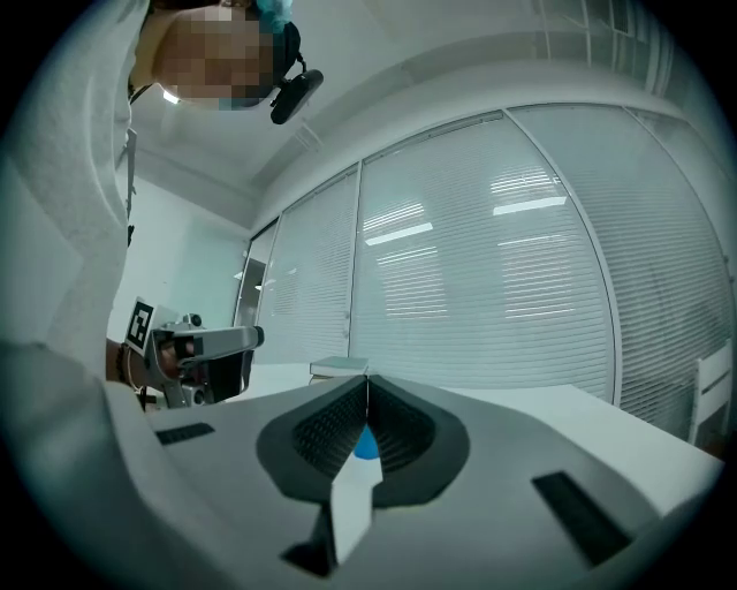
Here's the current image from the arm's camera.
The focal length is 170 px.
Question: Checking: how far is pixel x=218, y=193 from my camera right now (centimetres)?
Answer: Roughly 196.2 cm

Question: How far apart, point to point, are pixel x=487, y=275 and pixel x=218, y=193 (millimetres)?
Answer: Roughly 3359 mm

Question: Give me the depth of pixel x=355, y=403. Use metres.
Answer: Roughly 0.093 m

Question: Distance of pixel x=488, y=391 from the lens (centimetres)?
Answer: Roughly 43.9 cm

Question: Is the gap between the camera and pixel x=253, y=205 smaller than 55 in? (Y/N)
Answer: N

